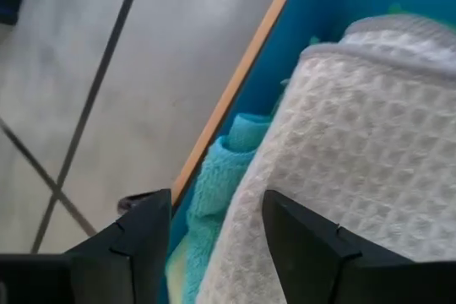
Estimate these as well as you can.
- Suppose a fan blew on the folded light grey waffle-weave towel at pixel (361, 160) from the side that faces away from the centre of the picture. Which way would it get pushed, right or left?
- left
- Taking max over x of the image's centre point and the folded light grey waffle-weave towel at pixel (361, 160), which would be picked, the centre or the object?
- the object
